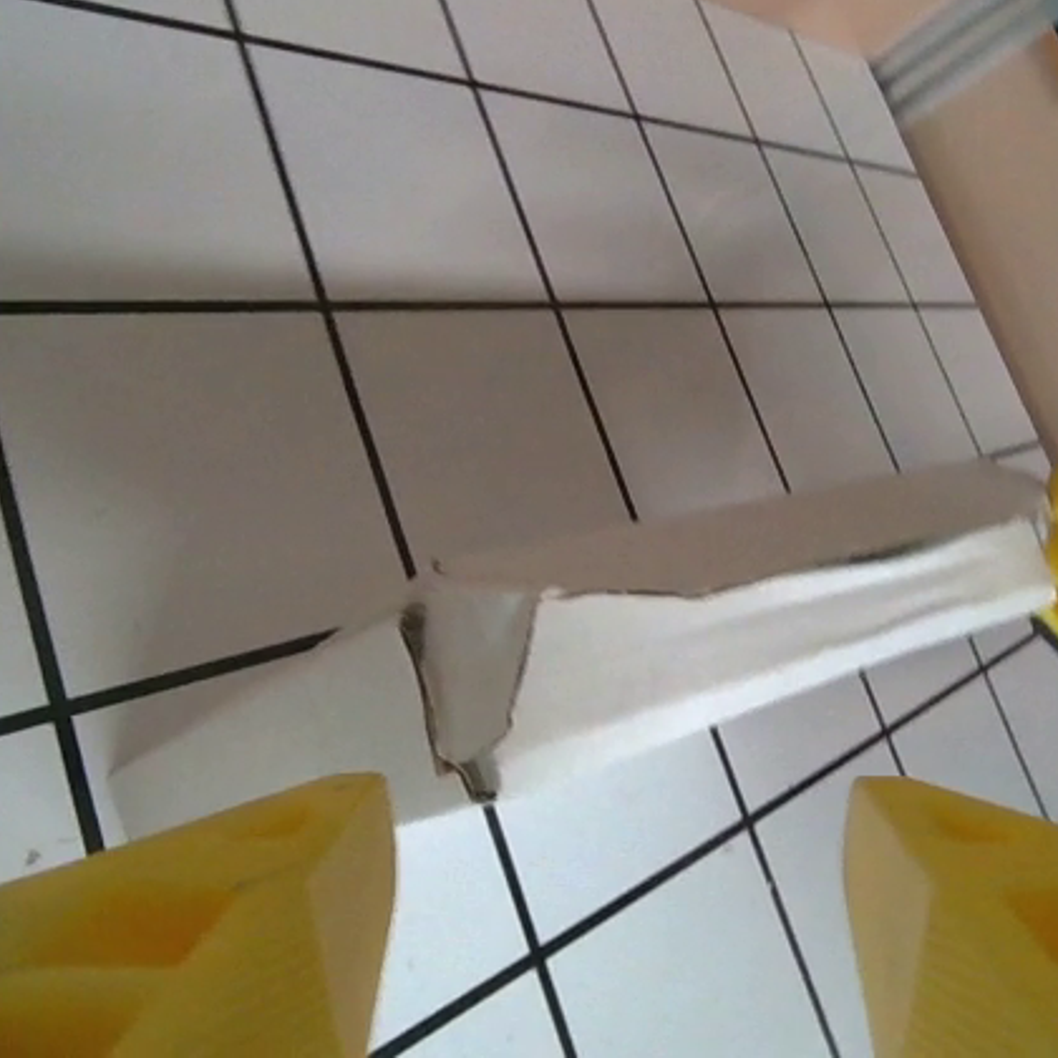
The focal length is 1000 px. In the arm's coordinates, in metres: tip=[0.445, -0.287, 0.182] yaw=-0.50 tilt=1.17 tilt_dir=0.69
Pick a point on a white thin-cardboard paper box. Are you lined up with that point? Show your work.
White thin-cardboard paper box: pixel (537, 666)
Spot straight below the gripper: (67, 958)
Error right in the image ≈ 0.018 m
Error up in the image ≈ 0.029 m
Image right, in the arm's axes = (cos(yaw), sin(yaw)) = (cos(-0.50), sin(-0.50)) = (0.878, -0.479)
Image up, in the arm's axes = (-sin(yaw), cos(yaw)) = (0.479, 0.878)
Move = error right * image right + error up * image up = 0.018 * (0.878, -0.479) + 0.029 * (0.479, 0.878) = (0.030, 0.017) m
New position = tip + move = (0.445, -0.287) + (0.030, 0.017) = (0.475, -0.270) m
Length of the move = sqrt(0.030^2 + 0.017^2) = 0.034 m
Lined up (within 0.02 m)? 0.034 >= 0.02, so no
